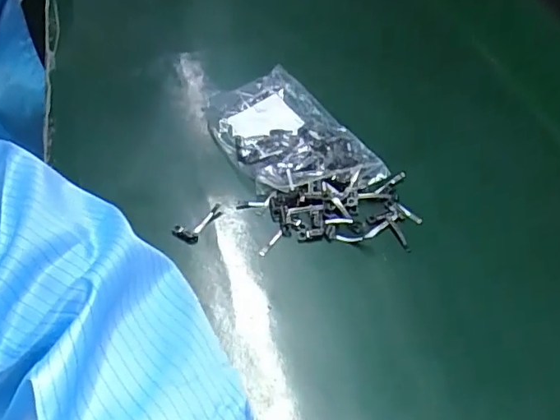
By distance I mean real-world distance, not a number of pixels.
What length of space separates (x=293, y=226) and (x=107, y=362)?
16.1 centimetres

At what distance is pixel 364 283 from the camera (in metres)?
0.34

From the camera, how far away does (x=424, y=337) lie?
0.32 meters

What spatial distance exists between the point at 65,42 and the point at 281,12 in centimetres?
23.0

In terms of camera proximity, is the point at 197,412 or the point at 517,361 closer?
the point at 197,412

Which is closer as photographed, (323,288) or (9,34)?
(323,288)

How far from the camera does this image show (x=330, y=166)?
0.39 meters

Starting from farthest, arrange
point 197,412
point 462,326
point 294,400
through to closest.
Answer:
1. point 462,326
2. point 294,400
3. point 197,412

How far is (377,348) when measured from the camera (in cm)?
31.4

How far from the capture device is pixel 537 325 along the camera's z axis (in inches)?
12.89

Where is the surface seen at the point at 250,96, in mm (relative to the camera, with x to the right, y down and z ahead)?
(-23, -90, 437)

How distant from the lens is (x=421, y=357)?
0.31 meters

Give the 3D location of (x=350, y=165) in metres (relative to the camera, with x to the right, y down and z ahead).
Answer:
(0.050, -0.032, 0.392)

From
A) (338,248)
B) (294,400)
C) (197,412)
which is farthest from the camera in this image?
(338,248)

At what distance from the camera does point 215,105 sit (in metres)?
0.45

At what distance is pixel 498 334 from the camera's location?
0.32 meters

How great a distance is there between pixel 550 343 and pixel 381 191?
0.14 m

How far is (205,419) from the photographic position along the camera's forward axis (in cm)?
22.7

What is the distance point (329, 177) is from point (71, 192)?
0.556 ft

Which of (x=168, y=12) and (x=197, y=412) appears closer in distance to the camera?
(x=197, y=412)

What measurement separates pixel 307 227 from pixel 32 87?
0.58 metres

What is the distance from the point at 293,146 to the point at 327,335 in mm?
141

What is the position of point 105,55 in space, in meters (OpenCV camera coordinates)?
(-0.178, -0.158, 0.562)
